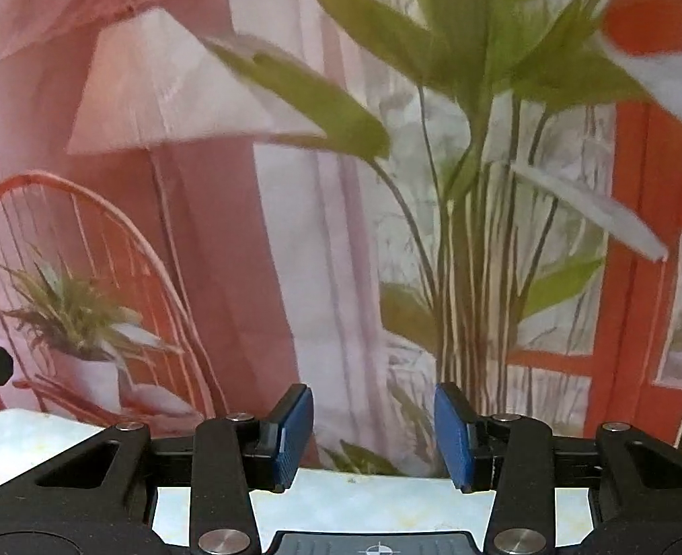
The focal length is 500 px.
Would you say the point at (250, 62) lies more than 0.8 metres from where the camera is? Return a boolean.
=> False
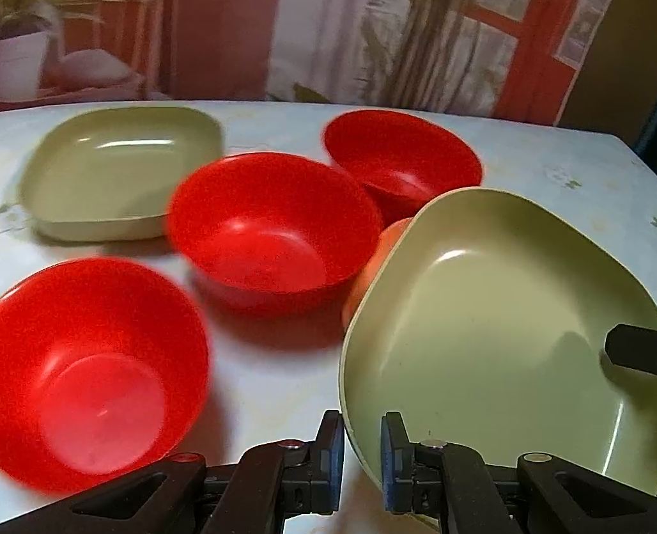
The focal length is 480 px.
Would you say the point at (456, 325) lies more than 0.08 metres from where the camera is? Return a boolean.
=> True
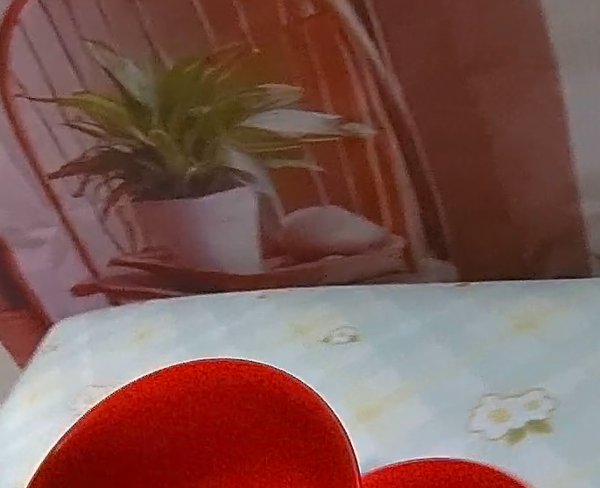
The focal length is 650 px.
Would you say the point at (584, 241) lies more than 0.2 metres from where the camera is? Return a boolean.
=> True
